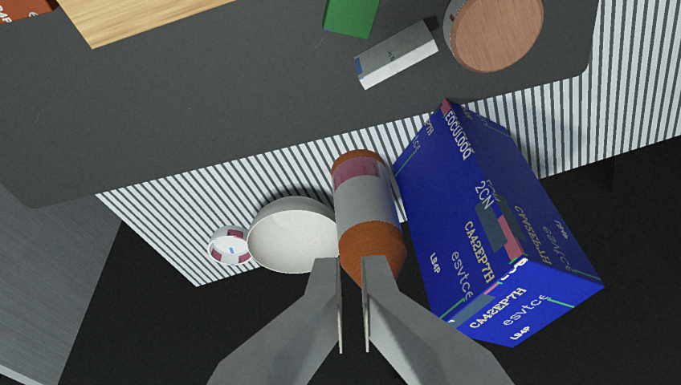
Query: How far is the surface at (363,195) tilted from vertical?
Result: around 0 deg
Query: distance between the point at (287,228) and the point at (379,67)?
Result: around 0.28 meters
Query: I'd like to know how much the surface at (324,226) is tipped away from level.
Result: around 45 deg
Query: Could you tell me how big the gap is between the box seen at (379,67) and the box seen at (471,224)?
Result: around 0.08 meters
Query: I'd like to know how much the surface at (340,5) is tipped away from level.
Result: around 0 deg
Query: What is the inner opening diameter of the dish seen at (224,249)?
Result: around 0.06 meters
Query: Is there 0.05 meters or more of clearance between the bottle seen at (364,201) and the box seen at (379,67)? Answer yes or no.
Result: yes
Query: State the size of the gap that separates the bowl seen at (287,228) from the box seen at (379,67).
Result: around 0.16 meters
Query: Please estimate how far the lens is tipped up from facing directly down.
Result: around 43 deg
